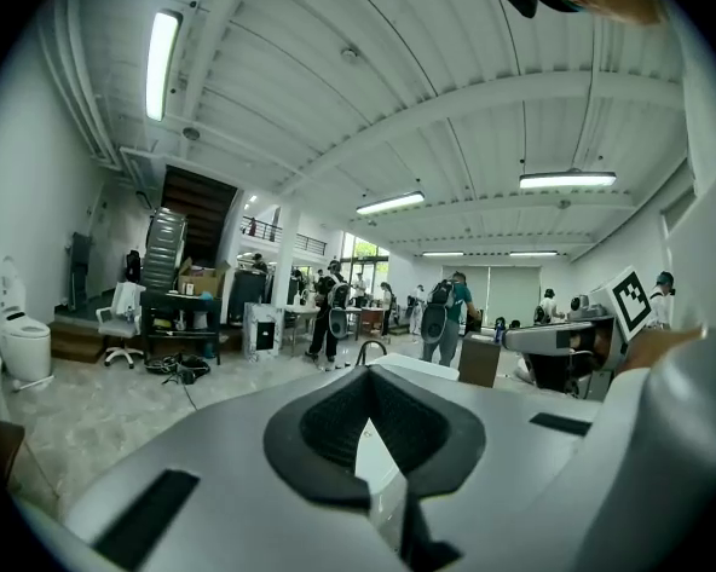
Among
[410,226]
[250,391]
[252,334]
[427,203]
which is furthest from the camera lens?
[410,226]

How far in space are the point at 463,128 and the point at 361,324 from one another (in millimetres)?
4398

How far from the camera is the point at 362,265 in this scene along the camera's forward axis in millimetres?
4610

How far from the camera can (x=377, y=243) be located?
4.478 m

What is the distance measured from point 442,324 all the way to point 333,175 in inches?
102.54

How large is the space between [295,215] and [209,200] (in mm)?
1643

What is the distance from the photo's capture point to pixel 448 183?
2319mm

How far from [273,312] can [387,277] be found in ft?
10.057

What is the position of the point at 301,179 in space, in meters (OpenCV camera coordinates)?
(-0.841, -1.566, 2.402)

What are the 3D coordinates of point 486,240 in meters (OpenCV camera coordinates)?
(3.218, -1.130, 3.906)

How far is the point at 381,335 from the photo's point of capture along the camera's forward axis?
468.2 centimetres

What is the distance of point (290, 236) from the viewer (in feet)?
10.241

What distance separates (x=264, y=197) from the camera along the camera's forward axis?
275.6 cm

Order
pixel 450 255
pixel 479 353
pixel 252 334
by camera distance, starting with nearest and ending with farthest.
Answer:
pixel 479 353, pixel 252 334, pixel 450 255

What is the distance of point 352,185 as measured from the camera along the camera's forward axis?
274.5cm

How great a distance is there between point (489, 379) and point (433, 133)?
2.900 m

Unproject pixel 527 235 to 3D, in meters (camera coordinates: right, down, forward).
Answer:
(4.040, -1.175, 3.284)

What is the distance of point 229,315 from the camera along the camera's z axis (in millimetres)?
2733

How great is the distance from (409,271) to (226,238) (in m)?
4.399

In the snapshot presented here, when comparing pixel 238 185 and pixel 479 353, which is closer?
pixel 479 353

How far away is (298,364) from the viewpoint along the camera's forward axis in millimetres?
2563

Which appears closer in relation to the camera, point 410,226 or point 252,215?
point 252,215

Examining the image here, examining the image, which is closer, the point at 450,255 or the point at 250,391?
the point at 250,391
